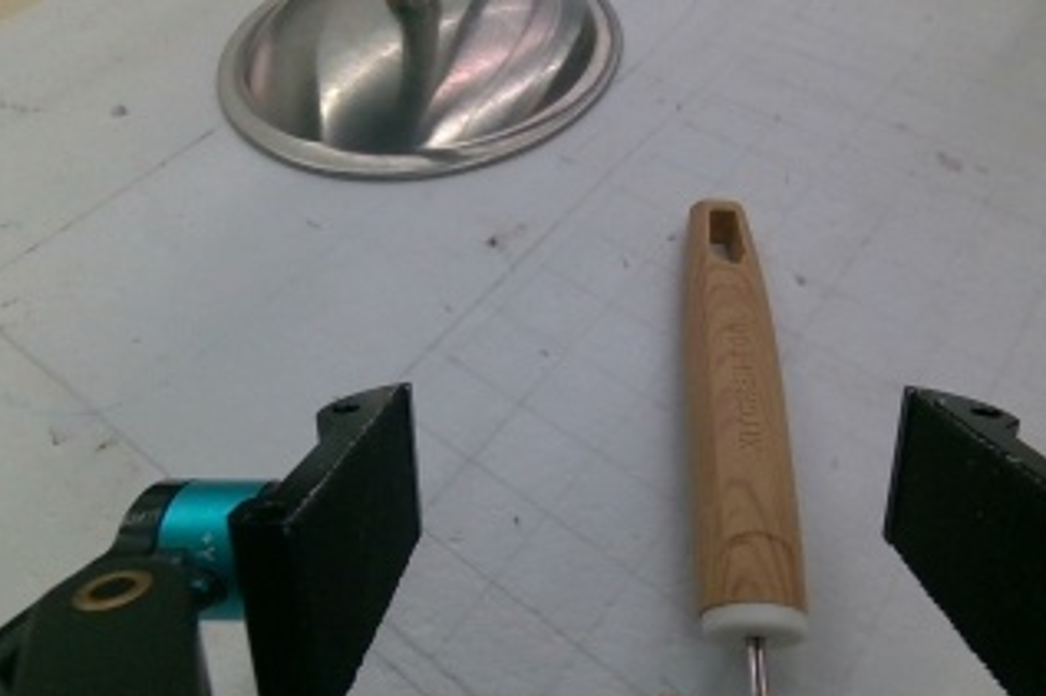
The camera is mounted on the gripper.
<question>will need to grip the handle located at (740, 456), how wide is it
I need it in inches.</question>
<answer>0.8 in</answer>
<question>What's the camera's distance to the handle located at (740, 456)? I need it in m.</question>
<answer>0.149 m</answer>
